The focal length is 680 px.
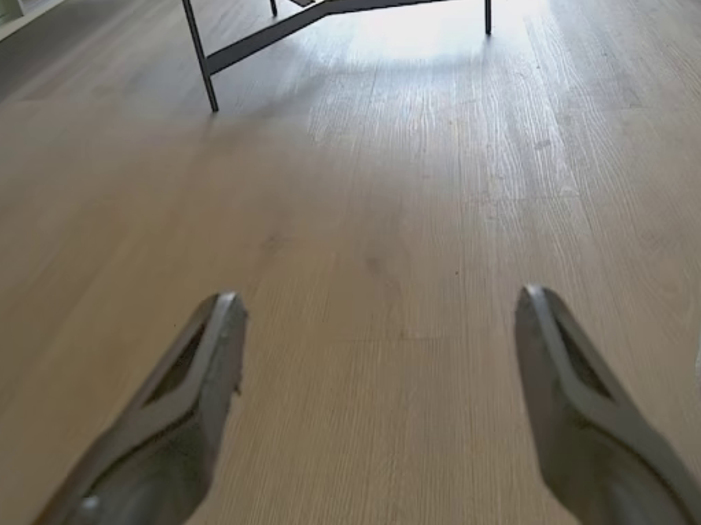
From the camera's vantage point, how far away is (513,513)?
2.025 feet

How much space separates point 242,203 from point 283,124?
286 millimetres

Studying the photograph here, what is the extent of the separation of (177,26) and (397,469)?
1684 millimetres

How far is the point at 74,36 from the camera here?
6.738 feet

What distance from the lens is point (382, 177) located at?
43.53 inches

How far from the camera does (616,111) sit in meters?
1.157

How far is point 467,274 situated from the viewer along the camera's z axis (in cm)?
88.4

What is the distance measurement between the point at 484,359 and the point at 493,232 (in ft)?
0.784

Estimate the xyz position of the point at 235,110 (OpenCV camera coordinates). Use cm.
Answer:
(-24.2, -32.3, 142.4)

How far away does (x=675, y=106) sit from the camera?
3.732 ft

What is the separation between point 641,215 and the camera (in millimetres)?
918

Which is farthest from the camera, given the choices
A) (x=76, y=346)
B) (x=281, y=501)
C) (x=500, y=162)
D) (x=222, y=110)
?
(x=222, y=110)

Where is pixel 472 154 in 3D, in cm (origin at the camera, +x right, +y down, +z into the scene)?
(20.5, -18.2, 111.8)

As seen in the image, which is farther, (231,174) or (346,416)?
(231,174)

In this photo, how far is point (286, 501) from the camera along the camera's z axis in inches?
26.25

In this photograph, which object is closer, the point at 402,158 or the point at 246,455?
the point at 246,455

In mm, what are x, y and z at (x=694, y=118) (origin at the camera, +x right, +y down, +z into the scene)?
(577, -240, 1097)

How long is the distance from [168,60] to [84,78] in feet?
0.719

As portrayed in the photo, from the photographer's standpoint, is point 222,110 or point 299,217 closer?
point 299,217

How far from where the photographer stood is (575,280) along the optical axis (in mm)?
839

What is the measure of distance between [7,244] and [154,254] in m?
0.283

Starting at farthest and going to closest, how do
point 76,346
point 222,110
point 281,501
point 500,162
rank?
point 222,110, point 500,162, point 76,346, point 281,501

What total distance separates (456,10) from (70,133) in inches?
38.91
